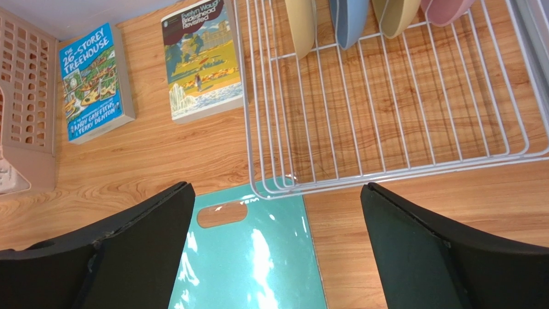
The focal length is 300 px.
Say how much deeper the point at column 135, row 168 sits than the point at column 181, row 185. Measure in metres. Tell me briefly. by 0.365 m
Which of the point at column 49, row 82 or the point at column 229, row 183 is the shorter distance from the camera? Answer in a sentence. The point at column 229, row 183 is closer.
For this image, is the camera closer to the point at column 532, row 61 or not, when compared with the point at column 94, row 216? yes
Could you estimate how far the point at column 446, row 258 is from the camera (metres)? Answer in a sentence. I'd estimate 0.072 m.
